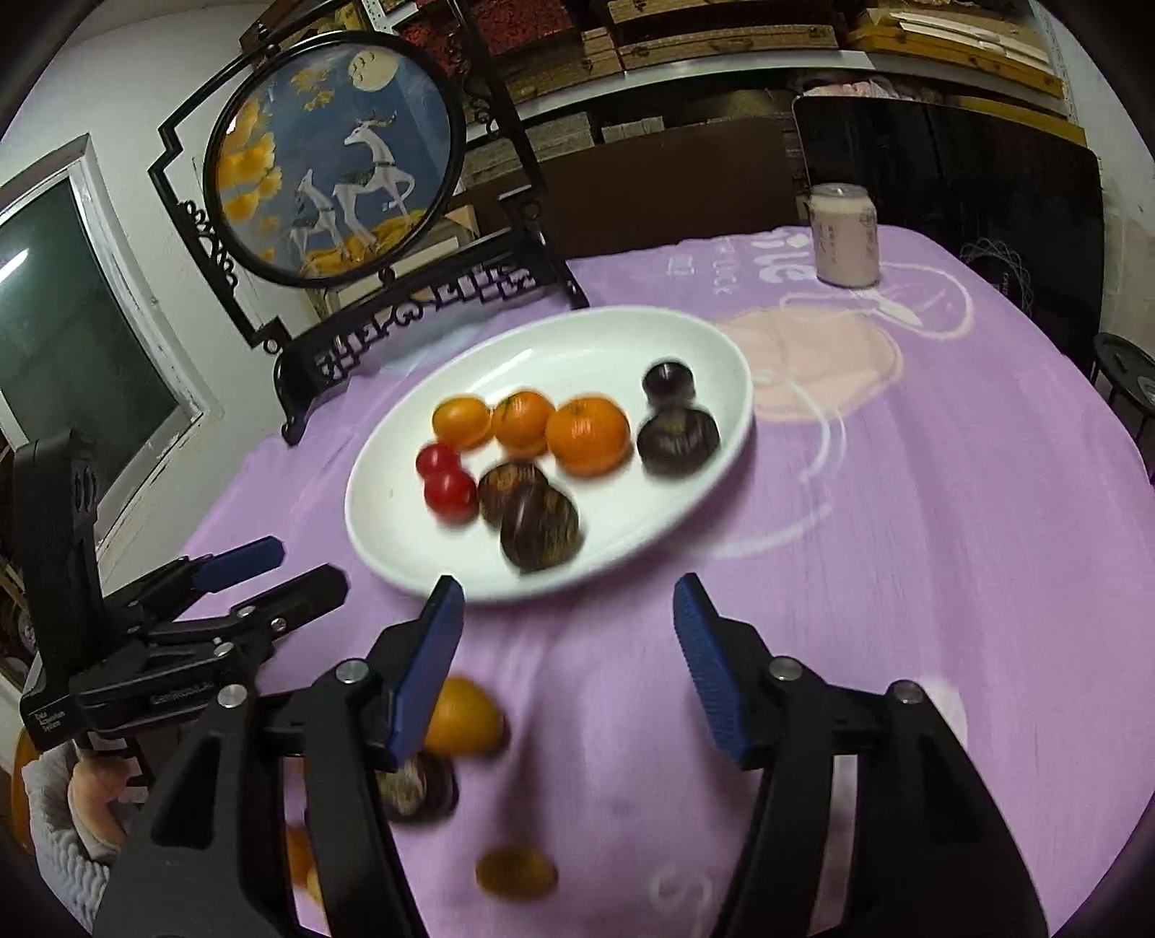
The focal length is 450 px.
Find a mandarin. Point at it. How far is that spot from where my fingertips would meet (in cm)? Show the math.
Where the fingertips would meet: pixel (575, 594), depth ~ 12.9 cm
Mandarin: pixel (587, 431), depth ~ 22.3 cm
Forward = object depth - fingertip depth = 22.3 - 12.9 = 9.4 cm
Right of the fingertips ~ 0.6 cm
Down from the fingertips ~ -5.7 cm
Straight-line distance = sqrt(forward**2 + right**2 + down**2) = sqrt(9.4**2 + 0.6**2 + (-5.7)**2) = 11.0 cm
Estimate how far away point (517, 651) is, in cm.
18.4
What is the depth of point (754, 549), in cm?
18.3
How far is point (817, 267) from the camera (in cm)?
34.1
